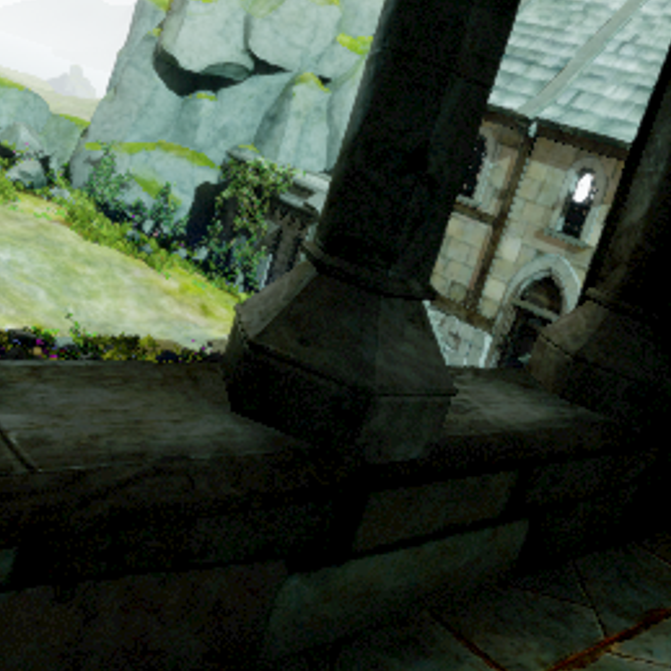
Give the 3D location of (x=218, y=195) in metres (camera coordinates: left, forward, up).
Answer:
(4.01, 31.32, 5.22)

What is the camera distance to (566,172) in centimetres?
2165

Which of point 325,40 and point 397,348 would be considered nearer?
point 397,348

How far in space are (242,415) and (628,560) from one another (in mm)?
1274

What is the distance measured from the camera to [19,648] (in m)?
1.06

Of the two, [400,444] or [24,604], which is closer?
[24,604]

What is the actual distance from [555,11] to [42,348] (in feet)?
59.7

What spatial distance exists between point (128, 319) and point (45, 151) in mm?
12889

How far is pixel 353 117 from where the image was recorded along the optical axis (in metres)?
1.32

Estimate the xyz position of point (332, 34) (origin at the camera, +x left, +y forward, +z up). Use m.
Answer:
(-0.09, 30.05, 10.97)

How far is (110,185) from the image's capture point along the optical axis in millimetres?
29614

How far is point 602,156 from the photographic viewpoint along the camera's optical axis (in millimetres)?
20841

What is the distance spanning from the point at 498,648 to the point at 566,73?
2348cm

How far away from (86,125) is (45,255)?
13.9 meters

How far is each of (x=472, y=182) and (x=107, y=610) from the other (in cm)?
2737

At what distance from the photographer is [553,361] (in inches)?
79.0

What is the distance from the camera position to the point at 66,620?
1090mm

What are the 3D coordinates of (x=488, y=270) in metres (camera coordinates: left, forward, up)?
(-4.50, 23.38, 1.92)

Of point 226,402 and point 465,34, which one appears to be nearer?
point 465,34

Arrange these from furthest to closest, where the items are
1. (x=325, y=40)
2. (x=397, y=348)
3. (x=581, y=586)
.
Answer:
(x=325, y=40) → (x=581, y=586) → (x=397, y=348)

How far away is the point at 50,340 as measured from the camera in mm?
17508

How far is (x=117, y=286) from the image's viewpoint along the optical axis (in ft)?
71.1

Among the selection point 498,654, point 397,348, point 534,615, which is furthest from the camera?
point 534,615
